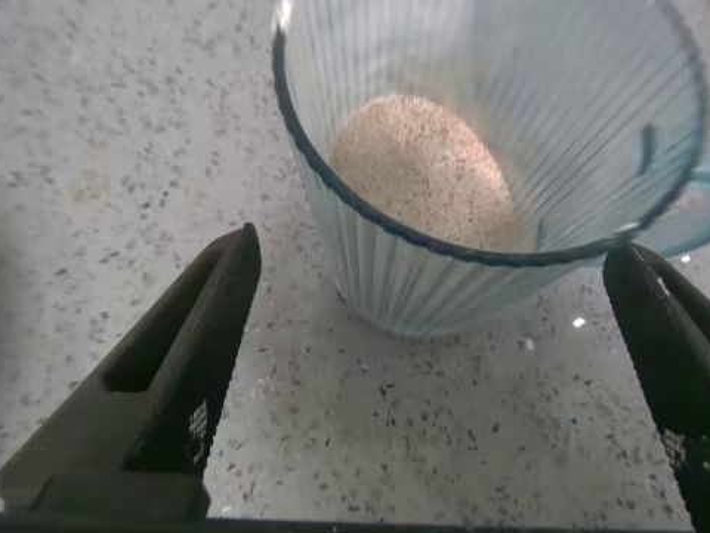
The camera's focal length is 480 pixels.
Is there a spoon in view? No, there is no spoon.
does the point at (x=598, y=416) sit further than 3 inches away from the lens Yes.
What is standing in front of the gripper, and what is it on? A see-through ribbed cup is standing on a grey speckled surface.
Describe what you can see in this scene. A see-through, pale-blue ribbed cup with a handle stands on a grey speckled surface. The bottom of the cup looks tan and speckled. Two dark gripper fingers reach in from the lower left and the right.
